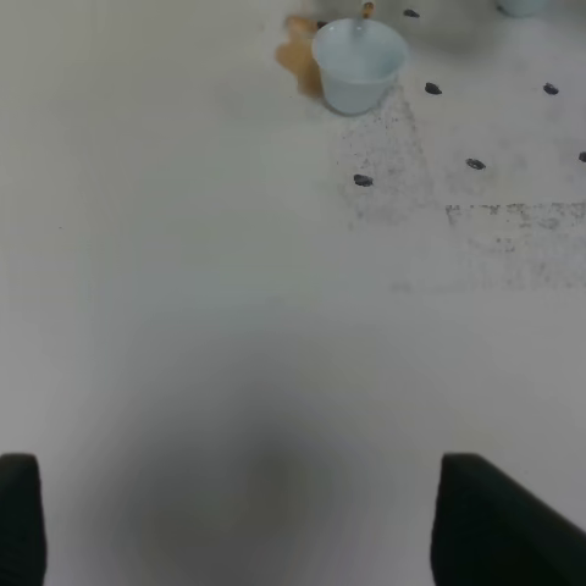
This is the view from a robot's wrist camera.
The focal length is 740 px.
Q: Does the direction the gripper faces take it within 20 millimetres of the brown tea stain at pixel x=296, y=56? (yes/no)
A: No
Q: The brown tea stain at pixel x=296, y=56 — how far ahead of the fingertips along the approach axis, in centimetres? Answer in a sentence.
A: Along the gripper's pointing direction, the brown tea stain at pixel x=296, y=56 lies ahead of the fingertips by 42.9 centimetres.
